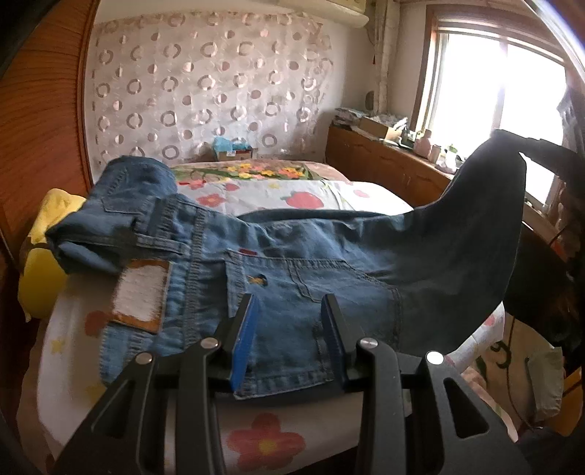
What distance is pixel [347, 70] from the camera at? 1778 millimeters
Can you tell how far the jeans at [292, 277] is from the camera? 232 millimeters
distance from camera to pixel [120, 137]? 1380 millimeters
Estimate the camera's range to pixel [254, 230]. 274 millimeters
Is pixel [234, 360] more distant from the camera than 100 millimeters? no
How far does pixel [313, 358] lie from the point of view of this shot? 161 millimeters
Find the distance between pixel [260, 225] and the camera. 299 millimeters
